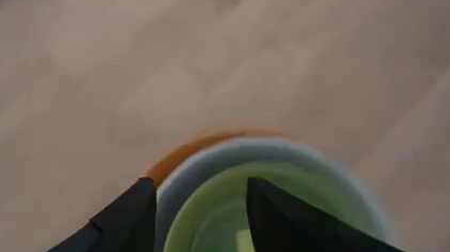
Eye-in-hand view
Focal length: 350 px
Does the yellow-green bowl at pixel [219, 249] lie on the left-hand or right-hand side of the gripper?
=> right
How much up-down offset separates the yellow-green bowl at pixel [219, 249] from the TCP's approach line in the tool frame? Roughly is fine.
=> down: 9 centimetres
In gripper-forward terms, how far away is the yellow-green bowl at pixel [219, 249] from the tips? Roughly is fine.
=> 9 centimetres
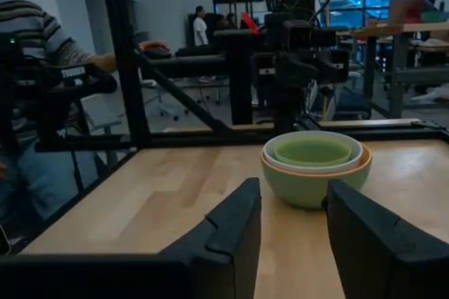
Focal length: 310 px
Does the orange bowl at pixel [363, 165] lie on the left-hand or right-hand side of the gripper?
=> right
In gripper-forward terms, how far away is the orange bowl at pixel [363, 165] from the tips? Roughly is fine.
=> 31 centimetres
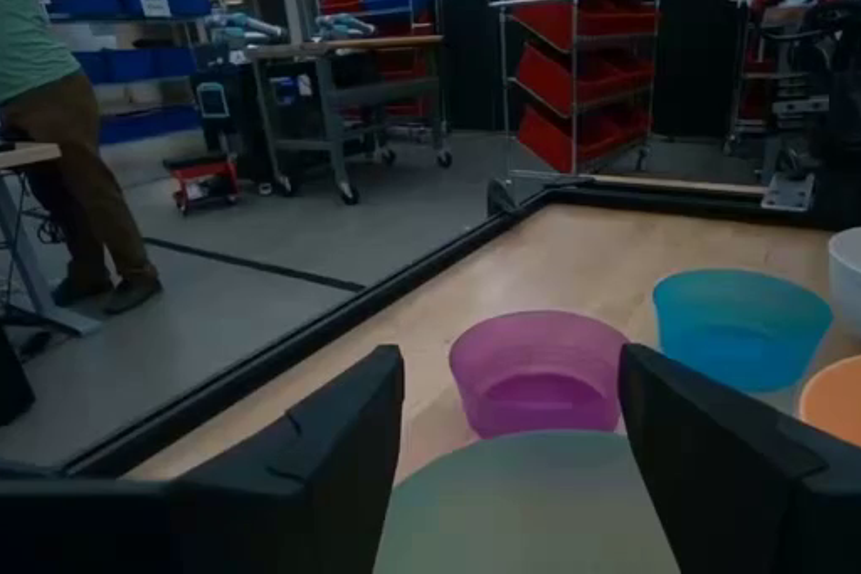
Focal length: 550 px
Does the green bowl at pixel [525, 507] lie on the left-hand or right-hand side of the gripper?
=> right
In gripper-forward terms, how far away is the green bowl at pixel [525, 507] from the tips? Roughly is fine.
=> 8 centimetres
